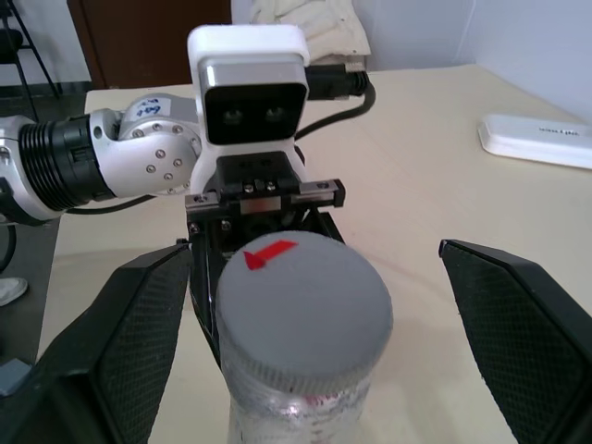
the grey lid at pixel (305,321) width across ... 4.4 cm
range to the grey lid at pixel (305,321) ... 8.8 cm
